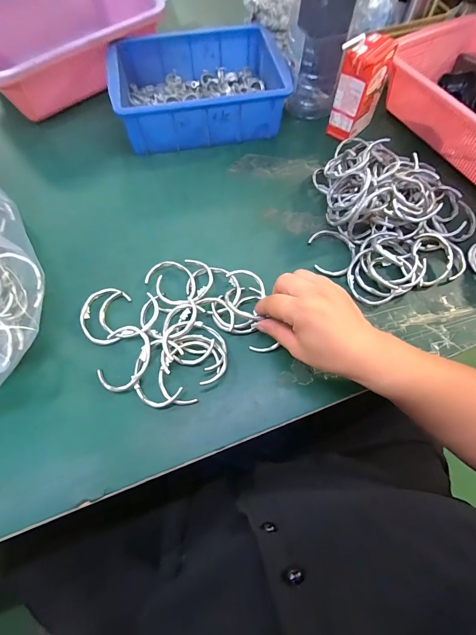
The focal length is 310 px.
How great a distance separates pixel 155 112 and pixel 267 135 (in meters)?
0.167

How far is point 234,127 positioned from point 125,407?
40.1cm

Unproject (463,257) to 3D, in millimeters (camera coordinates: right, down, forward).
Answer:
(275, -73, 376)

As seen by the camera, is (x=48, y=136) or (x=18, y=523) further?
(x=48, y=136)

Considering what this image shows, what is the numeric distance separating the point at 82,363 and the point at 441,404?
0.344m

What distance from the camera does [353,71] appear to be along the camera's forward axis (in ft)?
1.293

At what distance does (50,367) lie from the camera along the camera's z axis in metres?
0.327

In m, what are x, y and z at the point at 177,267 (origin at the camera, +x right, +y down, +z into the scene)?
(-0.074, -0.061, 0.376)

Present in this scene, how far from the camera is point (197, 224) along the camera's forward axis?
0.408 metres

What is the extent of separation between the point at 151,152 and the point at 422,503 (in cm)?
50.9

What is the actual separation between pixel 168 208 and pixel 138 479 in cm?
32.5

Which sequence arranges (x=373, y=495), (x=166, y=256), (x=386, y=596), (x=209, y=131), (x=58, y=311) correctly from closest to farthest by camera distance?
(x=386, y=596), (x=373, y=495), (x=58, y=311), (x=166, y=256), (x=209, y=131)

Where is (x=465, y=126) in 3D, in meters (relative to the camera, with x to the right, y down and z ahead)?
(0.288, -0.241, 0.391)

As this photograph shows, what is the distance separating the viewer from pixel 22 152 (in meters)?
0.471

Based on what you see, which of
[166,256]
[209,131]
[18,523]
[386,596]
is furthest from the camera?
[209,131]

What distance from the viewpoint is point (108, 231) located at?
40.3cm

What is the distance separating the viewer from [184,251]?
1.290ft

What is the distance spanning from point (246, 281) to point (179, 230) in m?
0.118

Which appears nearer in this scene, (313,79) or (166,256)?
(166,256)

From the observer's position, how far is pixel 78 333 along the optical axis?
1.118 ft

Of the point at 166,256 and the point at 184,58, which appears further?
the point at 184,58

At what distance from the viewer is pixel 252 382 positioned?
32.4cm

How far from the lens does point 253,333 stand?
340mm
